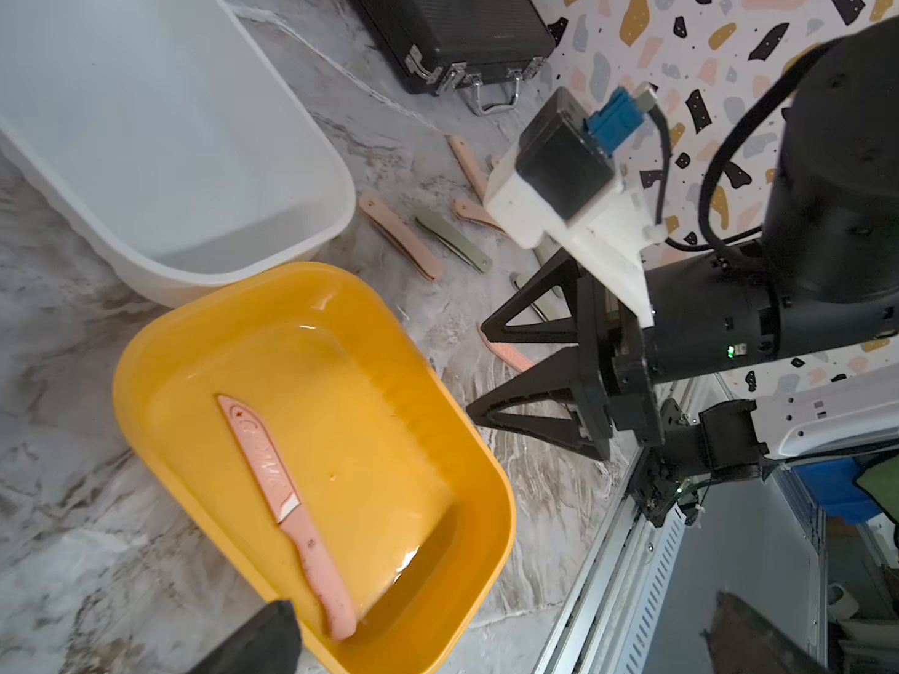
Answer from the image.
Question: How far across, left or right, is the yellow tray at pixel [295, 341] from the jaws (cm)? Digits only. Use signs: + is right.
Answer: -15.6

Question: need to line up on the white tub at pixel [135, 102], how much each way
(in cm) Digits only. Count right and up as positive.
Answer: [-25.7, 12.2]

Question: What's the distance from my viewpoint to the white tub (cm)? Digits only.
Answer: 28.9

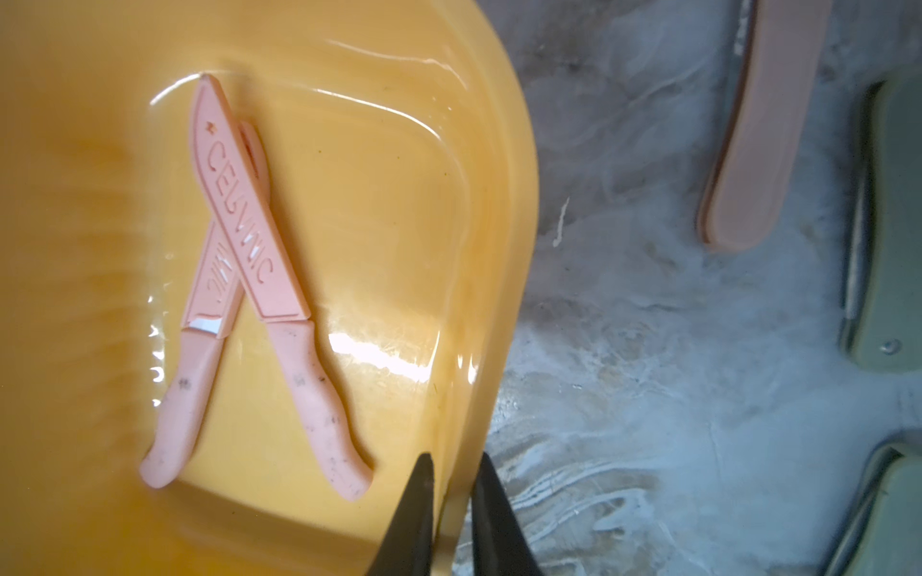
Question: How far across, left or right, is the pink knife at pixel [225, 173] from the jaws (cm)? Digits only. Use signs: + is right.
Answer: -8.5

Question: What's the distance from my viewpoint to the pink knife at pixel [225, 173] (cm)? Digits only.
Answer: 11.9

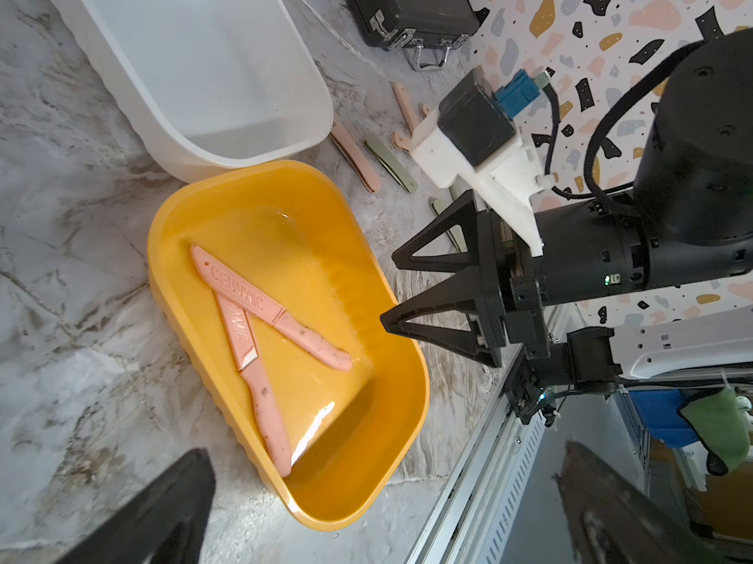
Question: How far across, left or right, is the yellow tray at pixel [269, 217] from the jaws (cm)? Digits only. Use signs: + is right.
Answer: -10.8

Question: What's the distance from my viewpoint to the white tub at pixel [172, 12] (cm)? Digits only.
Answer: 30.7

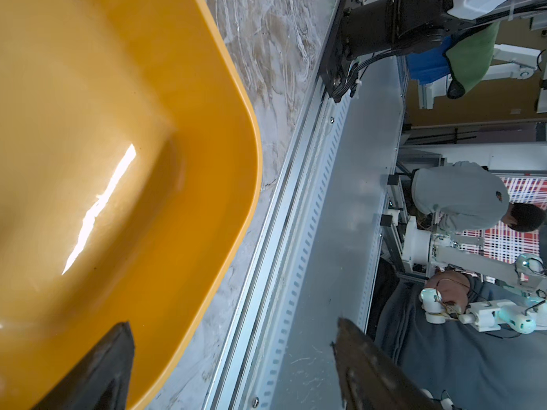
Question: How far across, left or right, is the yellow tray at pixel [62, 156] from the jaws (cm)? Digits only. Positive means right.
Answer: -8.6

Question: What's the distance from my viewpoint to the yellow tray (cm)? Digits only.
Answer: 13.1

